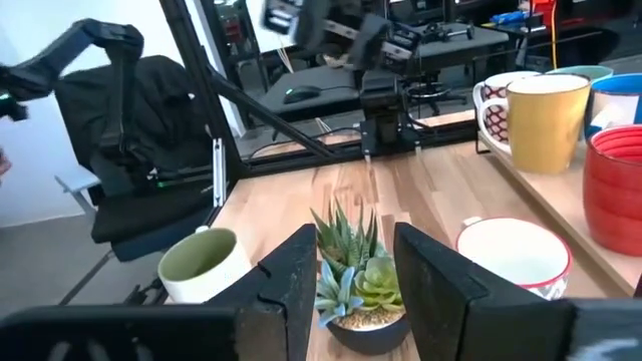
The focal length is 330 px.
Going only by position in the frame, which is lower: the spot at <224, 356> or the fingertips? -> The spot at <224, 356>.
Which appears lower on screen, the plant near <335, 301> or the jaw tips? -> The plant near <335, 301>.
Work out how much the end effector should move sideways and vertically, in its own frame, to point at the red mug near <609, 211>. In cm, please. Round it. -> 25 centimetres right, then 7 centimetres down.
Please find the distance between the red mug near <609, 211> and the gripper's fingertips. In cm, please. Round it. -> 31 centimetres.
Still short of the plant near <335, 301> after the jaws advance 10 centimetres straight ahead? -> Yes.
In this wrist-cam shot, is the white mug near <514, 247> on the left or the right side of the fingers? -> Right.
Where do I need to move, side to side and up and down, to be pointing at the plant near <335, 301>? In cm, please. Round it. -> 0 centimetres left, then 15 centimetres down.
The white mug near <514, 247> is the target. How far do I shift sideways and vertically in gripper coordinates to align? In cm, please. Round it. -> 16 centimetres right, then 11 centimetres down.
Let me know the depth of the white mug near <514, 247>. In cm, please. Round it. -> 30 centimetres.
